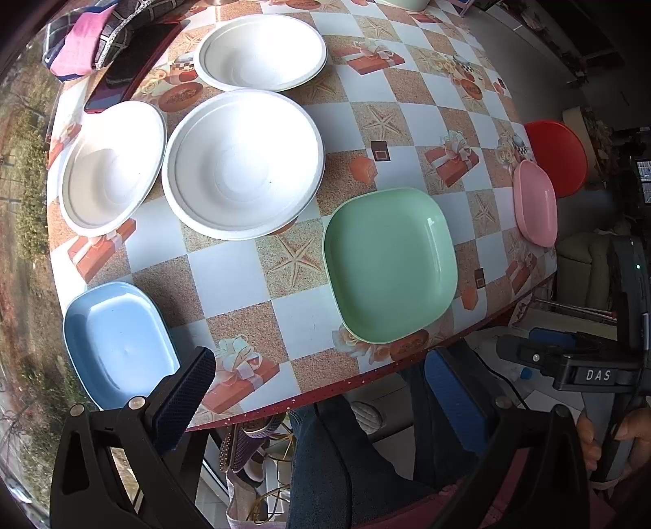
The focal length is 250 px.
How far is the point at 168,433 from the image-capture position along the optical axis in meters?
0.062

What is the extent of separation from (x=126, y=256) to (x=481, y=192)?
412 mm

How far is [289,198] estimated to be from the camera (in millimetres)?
190

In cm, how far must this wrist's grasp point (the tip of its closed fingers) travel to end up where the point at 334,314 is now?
10.5

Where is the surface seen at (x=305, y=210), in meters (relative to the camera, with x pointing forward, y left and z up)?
(0.222, 0.014, 0.060)

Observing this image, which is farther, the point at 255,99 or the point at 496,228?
the point at 496,228

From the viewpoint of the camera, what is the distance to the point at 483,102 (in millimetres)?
268

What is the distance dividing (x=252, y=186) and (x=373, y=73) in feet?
0.682

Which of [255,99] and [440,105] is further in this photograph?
[440,105]

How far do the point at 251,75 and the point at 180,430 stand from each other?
0.296m

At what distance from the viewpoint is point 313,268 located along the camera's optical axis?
228mm

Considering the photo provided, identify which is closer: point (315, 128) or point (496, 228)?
point (315, 128)

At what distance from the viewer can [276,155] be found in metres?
0.207

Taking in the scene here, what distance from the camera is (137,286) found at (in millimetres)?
192

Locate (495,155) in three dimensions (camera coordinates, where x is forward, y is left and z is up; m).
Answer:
(0.274, -0.256, 0.179)

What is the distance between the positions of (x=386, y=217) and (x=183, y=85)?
265 millimetres

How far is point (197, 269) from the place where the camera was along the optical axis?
20.5cm

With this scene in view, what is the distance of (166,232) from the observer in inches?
7.69

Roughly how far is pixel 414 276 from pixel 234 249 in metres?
0.177

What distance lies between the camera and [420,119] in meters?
0.242

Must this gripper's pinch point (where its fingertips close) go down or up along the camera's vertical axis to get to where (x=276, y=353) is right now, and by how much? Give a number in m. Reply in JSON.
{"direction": "down", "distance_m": 0.037}

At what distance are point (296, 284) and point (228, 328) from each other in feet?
0.245

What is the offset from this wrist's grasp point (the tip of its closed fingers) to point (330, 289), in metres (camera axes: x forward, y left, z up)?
(0.102, -0.009, 0.024)

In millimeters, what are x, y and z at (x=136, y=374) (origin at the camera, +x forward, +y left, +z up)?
(192, 188, -100)

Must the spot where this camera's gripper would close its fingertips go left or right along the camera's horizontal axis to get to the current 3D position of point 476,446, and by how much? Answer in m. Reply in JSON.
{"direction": "right", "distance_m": 0.052}
